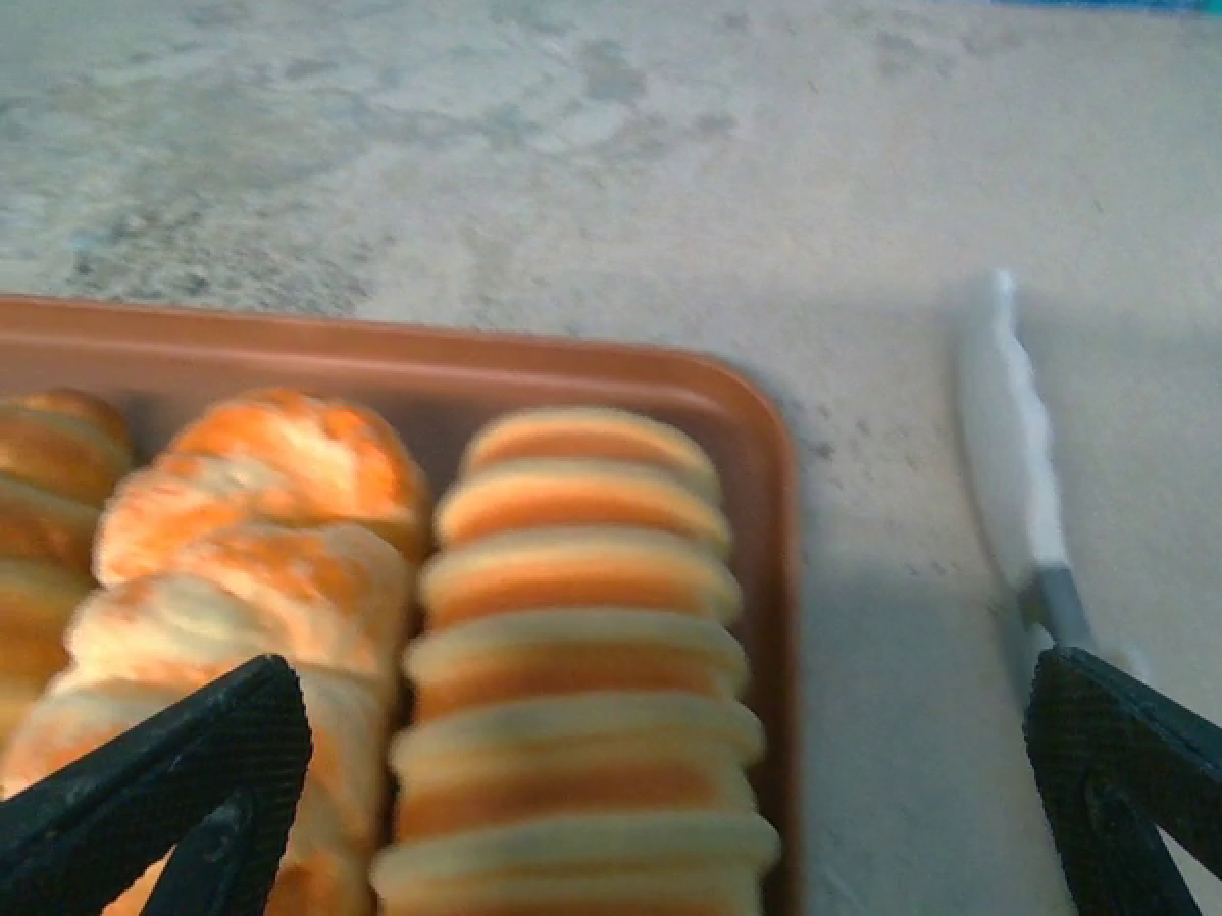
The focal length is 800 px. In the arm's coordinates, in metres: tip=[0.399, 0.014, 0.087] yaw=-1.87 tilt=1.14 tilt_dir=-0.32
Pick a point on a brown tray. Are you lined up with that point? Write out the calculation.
Brown tray: pixel (160, 364)
Where the gripper would land if lowered vertically: (656, 775)
Error right in the picture ≈ -0.139 m
Error up in the picture ≈ 0.116 m
Picture right, in the arm's axes = (cos(yaw), sin(yaw)) = (cos(-1.87), sin(-1.87)) = (-0.295, -0.956)
Picture up, in the arm's axes = (-sin(yaw), cos(yaw)) = (0.956, -0.295)
Move = error right × picture right + error up × picture up = -0.139 × (-0.295, -0.956) + 0.116 × (0.956, -0.295) = (0.152, 0.099) m
New position = tip + move = (0.399, 0.014) + (0.152, 0.099) = (0.551, 0.113) m
Length of the move = √(0.152² + 0.099²) = 0.181 m
Lined up (within 0.02 m)? 0.181 ≥ 0.02, so no
